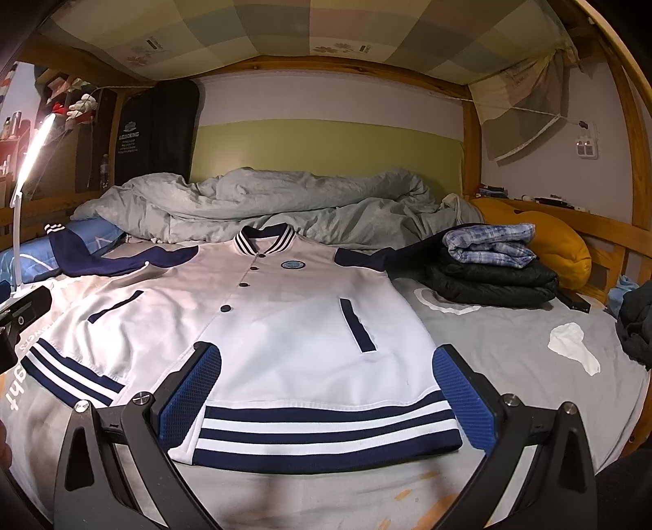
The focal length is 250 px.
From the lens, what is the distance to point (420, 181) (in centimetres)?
105.4

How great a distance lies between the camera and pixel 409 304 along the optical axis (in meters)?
0.384

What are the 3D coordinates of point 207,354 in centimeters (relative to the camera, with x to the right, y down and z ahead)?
(-5.0, 3.5, 9.5)

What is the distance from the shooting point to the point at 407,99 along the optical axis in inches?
40.74

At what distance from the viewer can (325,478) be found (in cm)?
13.1

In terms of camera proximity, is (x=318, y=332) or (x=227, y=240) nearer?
(x=318, y=332)

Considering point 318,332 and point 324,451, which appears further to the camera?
point 318,332

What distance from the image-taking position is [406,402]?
0.192 metres

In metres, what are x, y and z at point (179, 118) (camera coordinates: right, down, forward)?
(-0.717, -0.760, 0.909)

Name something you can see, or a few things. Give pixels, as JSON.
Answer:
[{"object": "yellow cushion", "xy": [554, 248]}]

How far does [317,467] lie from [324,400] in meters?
0.065

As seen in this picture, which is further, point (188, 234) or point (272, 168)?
point (272, 168)

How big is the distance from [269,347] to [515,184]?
1.221m

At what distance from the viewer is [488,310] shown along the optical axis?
0.375m

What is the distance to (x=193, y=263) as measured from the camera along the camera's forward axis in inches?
24.62

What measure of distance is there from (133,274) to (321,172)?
935 mm

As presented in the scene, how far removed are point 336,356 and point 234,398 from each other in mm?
121

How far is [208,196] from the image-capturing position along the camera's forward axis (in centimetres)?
84.1
